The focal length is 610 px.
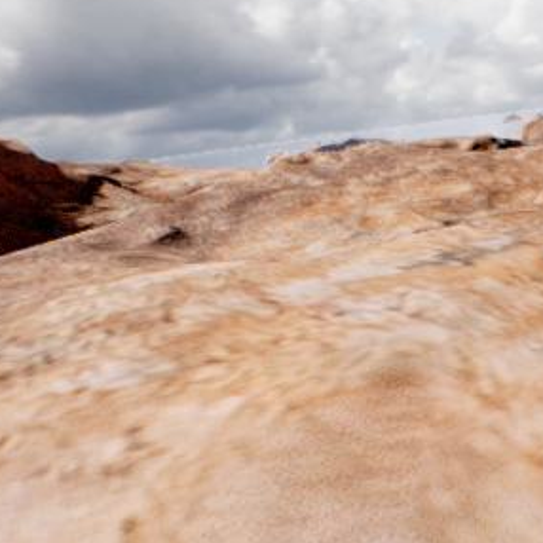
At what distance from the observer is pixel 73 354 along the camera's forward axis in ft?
20.2

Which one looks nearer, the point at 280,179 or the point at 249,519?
the point at 249,519

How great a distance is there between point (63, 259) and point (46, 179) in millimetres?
21832

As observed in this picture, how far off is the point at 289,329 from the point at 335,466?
2.48 meters

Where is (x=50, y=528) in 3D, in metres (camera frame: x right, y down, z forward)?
(-1.14, 1.38, 3.42)

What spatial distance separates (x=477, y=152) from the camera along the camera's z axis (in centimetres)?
2460

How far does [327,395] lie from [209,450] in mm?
934

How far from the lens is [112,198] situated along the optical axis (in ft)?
121

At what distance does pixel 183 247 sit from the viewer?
15507mm

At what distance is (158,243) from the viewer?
15837 millimetres

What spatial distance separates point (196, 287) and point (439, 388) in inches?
161

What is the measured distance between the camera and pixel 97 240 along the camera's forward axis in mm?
15793

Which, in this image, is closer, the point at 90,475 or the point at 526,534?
the point at 526,534

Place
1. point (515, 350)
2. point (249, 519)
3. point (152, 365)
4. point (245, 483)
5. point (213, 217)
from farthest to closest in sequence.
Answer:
point (213, 217), point (152, 365), point (515, 350), point (245, 483), point (249, 519)

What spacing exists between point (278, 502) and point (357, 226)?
13.2m

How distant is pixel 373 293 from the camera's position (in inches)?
259

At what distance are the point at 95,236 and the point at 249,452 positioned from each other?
517 inches

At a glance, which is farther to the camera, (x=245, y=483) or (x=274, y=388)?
(x=274, y=388)

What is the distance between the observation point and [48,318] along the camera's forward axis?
7.56m

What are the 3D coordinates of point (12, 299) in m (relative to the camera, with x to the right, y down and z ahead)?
(-3.33, 0.40, 8.81)

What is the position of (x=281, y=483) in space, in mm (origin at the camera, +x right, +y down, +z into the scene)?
(74, 1196, 3395)

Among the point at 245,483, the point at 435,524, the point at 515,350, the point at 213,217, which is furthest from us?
the point at 213,217

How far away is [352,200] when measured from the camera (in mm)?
18408
